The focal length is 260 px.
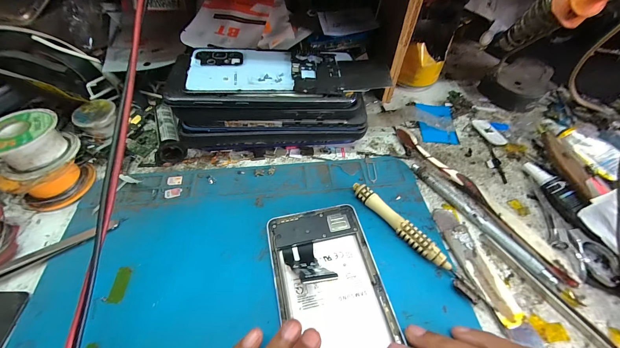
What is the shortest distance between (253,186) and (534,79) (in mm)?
354

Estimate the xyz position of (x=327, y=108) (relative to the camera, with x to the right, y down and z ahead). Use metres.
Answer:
(0.015, -0.056, 0.222)

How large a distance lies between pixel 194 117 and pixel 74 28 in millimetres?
189

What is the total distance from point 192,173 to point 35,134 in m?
0.111

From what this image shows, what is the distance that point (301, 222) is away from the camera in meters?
0.208

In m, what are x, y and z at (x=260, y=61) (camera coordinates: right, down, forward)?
(-0.045, -0.103, 0.239)

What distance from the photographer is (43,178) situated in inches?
7.98

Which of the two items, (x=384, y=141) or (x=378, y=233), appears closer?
(x=378, y=233)

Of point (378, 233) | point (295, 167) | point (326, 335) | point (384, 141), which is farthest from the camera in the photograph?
point (384, 141)

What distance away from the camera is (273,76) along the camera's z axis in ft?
0.733

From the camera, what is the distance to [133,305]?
0.584ft

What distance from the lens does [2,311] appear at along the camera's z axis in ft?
0.561

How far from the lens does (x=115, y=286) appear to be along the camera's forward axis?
184 millimetres

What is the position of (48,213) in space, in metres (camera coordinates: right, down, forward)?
(-0.220, 0.033, 0.219)

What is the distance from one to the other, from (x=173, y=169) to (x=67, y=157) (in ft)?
0.258

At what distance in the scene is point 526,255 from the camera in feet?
0.644

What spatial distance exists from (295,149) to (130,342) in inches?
7.57

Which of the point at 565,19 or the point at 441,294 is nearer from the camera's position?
the point at 441,294

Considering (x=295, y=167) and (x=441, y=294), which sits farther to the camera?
(x=295, y=167)

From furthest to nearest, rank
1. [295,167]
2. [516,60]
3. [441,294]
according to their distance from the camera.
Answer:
1. [516,60]
2. [295,167]
3. [441,294]

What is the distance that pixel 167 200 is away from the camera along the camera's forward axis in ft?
0.744

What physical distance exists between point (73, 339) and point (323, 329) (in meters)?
0.137

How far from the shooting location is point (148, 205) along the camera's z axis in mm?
222
